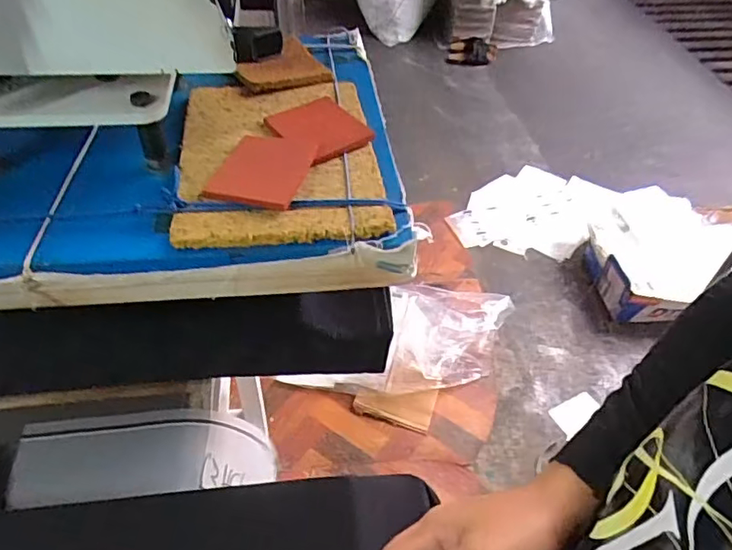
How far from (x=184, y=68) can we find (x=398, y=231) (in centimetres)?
22.3

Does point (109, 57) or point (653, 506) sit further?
point (109, 57)

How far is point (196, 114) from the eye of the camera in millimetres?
560

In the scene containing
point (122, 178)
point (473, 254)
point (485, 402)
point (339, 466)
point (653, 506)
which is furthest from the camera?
point (473, 254)

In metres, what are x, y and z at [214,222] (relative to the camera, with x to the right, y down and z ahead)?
(-0.125, -0.043, 0.449)

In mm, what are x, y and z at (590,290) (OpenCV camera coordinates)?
(791, 55, 1917)

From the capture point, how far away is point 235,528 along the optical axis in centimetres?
41.2

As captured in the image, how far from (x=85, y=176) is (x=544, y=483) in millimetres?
451

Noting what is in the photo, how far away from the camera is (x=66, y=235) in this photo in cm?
44.7

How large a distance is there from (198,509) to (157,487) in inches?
5.27

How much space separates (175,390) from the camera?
59.1 centimetres

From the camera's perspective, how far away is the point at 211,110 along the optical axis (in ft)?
1.87

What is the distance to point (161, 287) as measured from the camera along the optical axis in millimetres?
458

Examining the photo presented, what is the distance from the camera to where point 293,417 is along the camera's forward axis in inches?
57.67

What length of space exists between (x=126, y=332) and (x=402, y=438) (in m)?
1.04

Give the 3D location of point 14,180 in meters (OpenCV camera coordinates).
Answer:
(-0.311, -0.084, 0.481)

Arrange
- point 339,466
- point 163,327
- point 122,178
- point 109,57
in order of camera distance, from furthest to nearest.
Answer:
point 339,466
point 163,327
point 122,178
point 109,57

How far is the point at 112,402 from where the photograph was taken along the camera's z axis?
57.7cm

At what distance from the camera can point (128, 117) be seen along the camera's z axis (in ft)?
1.52

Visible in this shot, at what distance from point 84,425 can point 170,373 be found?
0.10 meters

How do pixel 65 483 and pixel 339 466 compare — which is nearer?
pixel 65 483

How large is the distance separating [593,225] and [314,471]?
1.38 metres
